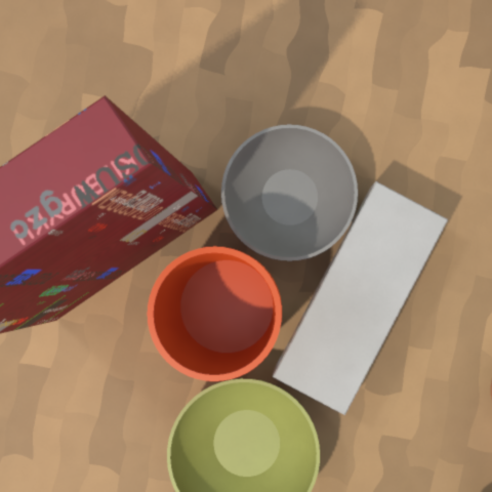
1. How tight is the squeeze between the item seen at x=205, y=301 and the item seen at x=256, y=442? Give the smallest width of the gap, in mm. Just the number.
7
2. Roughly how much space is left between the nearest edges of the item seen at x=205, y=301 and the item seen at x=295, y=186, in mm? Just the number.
5
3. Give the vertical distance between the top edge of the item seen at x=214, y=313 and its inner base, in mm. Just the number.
78
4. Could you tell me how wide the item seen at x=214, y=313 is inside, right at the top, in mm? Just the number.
69
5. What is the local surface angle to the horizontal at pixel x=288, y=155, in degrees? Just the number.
48
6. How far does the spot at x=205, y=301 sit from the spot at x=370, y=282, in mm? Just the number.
113
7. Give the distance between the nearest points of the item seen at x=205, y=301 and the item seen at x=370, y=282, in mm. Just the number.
10
